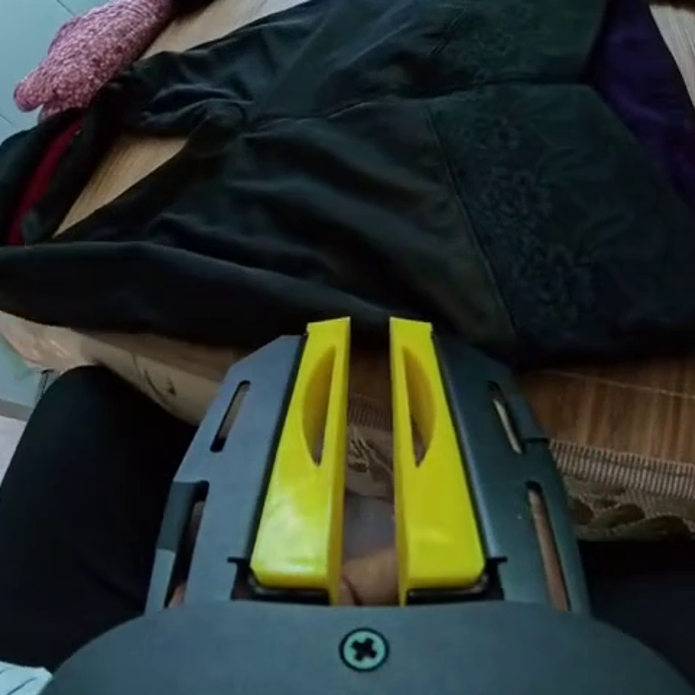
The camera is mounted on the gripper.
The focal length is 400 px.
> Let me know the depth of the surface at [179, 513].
Somewhere near 70 mm.
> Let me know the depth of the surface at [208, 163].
Somewhere near 348 mm.
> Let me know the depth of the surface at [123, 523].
Somewhere near 302 mm.
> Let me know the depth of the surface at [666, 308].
Somewhere near 153 mm.
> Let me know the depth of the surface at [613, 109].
Somewhere near 198 mm.
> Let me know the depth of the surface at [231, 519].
Somewhere near 68 mm.
